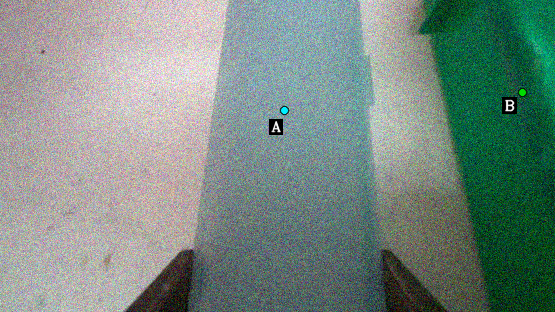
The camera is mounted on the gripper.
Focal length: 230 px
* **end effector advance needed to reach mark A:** 49 mm
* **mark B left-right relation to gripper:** right
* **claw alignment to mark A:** left 5 mm, up 47 mm
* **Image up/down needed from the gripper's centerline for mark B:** up
